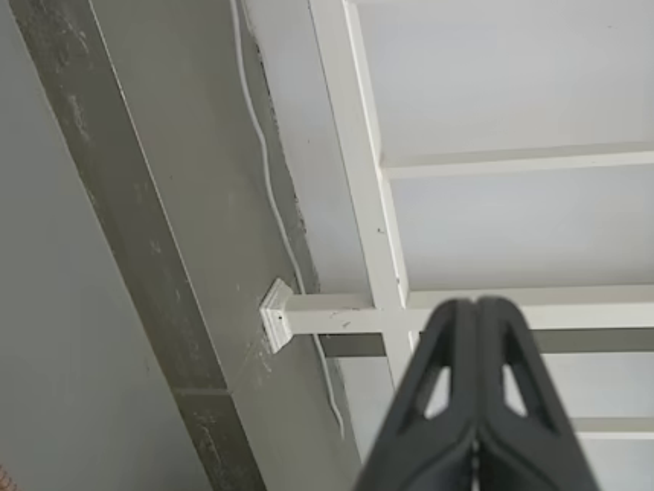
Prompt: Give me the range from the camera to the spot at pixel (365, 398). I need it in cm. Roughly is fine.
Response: 126cm.

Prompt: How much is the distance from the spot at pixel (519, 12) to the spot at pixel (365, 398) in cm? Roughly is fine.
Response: 67cm.

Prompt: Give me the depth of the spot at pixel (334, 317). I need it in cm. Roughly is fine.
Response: 95cm.

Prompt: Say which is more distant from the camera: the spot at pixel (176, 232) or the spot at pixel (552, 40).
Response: The spot at pixel (552, 40).

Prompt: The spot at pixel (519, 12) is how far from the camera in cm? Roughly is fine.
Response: 94cm.

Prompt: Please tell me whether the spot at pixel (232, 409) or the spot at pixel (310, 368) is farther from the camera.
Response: The spot at pixel (310, 368).

